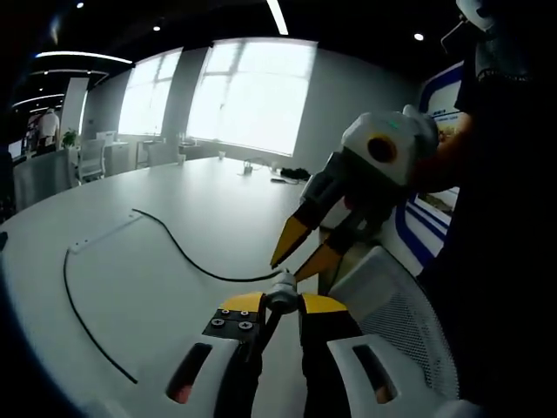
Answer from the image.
**Question:** Can you estimate how far the spot at (368, 129) is from the spot at (280, 175) in inches? Reply in plain English.
**Answer:** I'd say 62.0 inches.

**Question:** What depth does the camera see the spot at (273, 159) at in inches? Reply in plain English.
**Answer:** 99.4 inches from the camera.

**Question:** What's the range from the camera to the spot at (280, 175) in inches? Reply in plain English.
**Answer:** I'd estimate 66.3 inches.

**Question:** Of the spot at (153, 329) and the spot at (242, 191), which one is farther from the camera? Reply in plain English.
**Answer:** The spot at (242, 191), by depth.

**Question:** Say the depth of the spot at (244, 280). In inches, please. Reply in plain English.
**Answer:** Approximately 14.8 inches.

